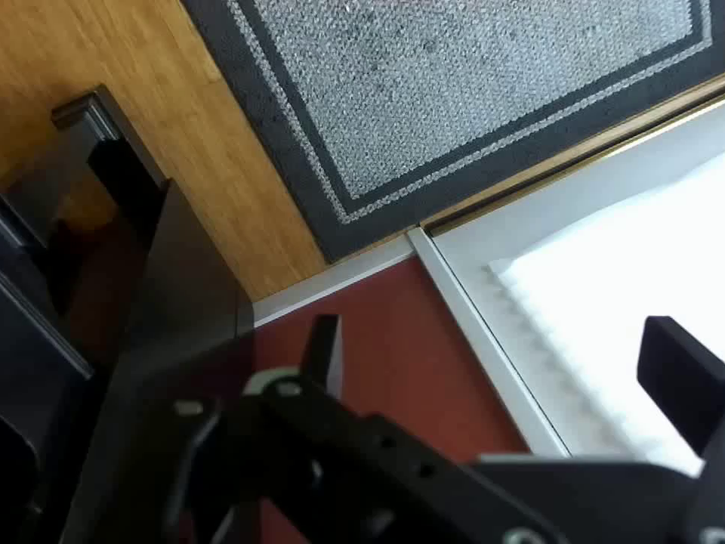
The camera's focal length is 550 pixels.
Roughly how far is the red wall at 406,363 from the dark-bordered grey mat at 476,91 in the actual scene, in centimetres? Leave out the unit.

59.1

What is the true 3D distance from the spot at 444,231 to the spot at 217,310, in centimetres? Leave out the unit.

54.1

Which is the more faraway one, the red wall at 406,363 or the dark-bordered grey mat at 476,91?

dark-bordered grey mat

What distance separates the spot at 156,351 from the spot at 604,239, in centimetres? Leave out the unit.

81.8

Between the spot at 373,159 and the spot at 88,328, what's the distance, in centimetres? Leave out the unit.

67.7

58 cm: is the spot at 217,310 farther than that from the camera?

yep

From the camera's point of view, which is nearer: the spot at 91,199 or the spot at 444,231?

spot at 91,199

